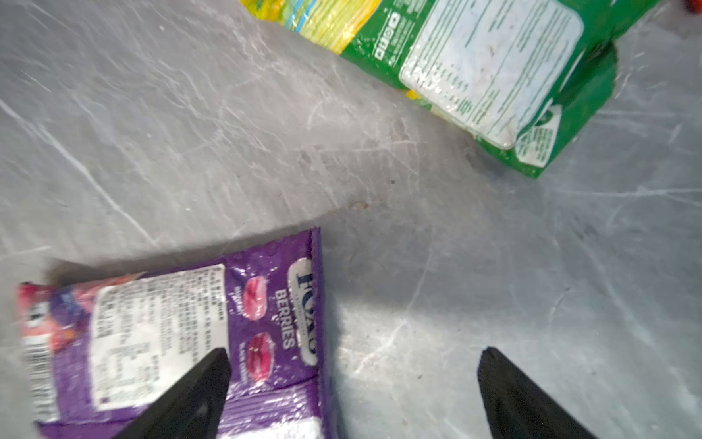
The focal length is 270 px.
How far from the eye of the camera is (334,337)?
145 millimetres

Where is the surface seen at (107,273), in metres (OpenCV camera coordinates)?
(-0.131, 0.027, 0.147)

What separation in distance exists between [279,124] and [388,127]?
56 millimetres

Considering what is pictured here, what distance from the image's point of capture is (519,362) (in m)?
0.142

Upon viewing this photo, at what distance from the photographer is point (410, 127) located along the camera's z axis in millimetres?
135

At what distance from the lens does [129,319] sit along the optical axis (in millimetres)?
119

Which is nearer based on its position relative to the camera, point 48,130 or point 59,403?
point 59,403

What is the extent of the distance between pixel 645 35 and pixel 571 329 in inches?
5.64

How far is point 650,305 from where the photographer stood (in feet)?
0.452

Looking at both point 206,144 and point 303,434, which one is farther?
point 206,144

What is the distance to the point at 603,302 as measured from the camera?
0.454 feet

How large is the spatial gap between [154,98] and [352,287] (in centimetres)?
13.9

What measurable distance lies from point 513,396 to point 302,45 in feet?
0.521

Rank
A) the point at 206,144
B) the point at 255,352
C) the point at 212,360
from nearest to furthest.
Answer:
the point at 212,360 < the point at 255,352 < the point at 206,144

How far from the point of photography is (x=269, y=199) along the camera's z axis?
14.1 cm

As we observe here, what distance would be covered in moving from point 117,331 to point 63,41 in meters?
0.144

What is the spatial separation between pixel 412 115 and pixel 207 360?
129mm

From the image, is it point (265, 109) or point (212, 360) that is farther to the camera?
point (265, 109)

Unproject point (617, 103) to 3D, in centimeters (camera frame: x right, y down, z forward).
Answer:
(13.5, -5.5, 13.1)

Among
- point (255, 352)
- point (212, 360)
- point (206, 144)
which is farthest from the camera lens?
point (206, 144)

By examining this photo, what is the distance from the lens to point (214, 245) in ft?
0.471

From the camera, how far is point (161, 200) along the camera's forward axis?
0.468ft

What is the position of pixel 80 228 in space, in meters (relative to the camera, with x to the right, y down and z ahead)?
(-0.146, 0.004, 0.145)
